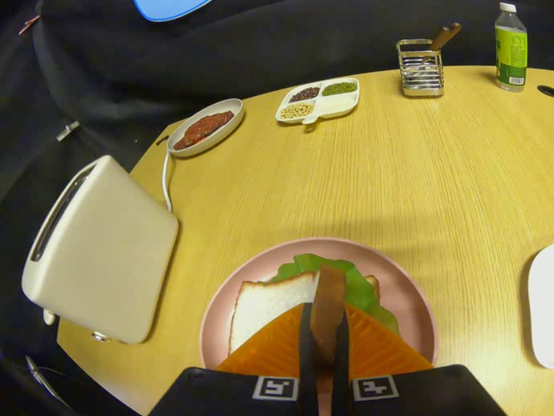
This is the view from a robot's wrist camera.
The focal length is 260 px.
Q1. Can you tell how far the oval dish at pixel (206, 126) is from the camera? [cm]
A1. The oval dish at pixel (206, 126) sits about 52.7 cm away.

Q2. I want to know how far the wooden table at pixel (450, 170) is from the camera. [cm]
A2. Roughly 25.5 cm.

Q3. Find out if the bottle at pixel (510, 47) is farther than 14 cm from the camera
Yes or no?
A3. Yes.

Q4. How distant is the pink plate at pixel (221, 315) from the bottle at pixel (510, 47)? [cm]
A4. Around 60.4 cm.

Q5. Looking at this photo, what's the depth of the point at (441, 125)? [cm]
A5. I'd estimate 30.8 cm.

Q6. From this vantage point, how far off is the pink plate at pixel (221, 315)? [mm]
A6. About 214 mm from the camera.

